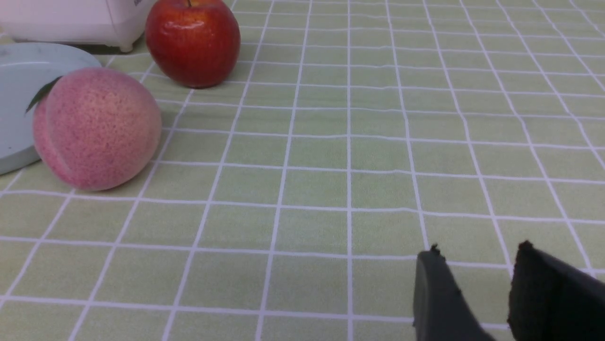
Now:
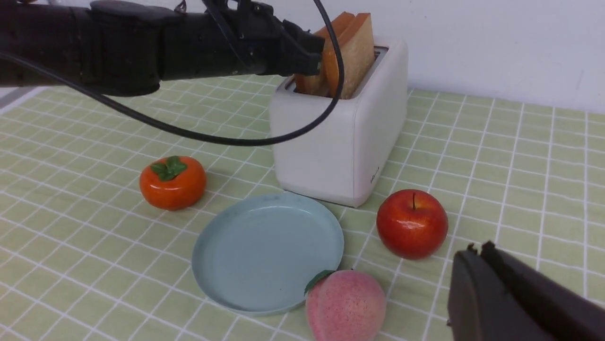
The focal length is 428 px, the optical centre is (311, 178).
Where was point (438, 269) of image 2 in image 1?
[238, 92]
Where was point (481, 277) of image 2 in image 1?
on the gripper
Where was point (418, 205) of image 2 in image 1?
[194, 4]
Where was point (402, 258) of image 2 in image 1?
[192, 89]
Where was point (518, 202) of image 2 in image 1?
[322, 26]
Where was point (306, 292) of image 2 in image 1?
[30, 112]
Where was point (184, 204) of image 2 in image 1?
out of view
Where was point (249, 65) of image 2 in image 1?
moved
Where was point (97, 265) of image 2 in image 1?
out of view
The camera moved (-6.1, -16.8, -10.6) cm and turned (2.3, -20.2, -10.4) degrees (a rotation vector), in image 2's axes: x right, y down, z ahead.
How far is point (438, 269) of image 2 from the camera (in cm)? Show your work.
Same point in image 1: (238, 92)
Lens distortion: small
With the camera's turn undone = (238, 92) rotated by (-2.3, 20.2, 10.4) degrees = (405, 111)
Disparity in y = 111 − 269 = -158 px
Pixels from centre = 111 − 178 = -67 px
Depth = (focal length × move down − pixels from centre × move ahead) ÷ disparity = (428 × (-16.8) − (-67) × (-10.6)) ÷ (-158) = (-7190.4 − 710.2) ÷ (-158) = -7900.6 ÷ (-158) = 50.0 cm
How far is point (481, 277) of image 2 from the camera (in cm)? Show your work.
Same point in image 1: it moves with the camera, so can't triangulate
Depth by eye ≈ 9.3 cm
